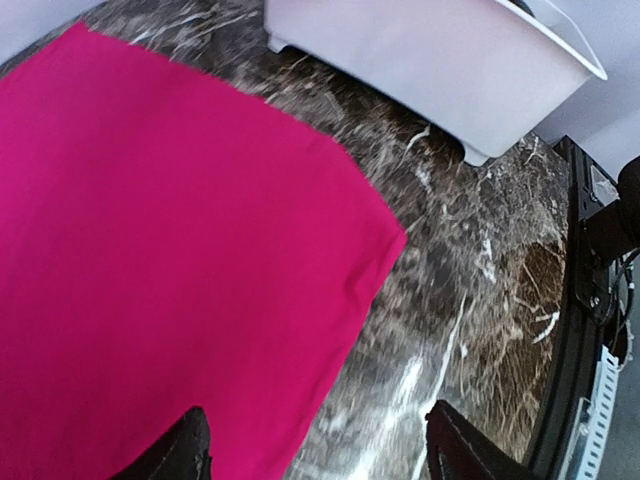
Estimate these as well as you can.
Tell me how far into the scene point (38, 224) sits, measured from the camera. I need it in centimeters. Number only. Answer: 20.6
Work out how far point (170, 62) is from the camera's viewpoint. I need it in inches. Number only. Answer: 12.1
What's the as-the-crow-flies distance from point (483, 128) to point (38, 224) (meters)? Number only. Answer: 0.395
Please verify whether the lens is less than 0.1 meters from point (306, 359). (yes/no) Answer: No
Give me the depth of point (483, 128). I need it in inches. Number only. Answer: 11.3
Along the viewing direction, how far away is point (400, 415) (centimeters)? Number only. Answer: 21.1
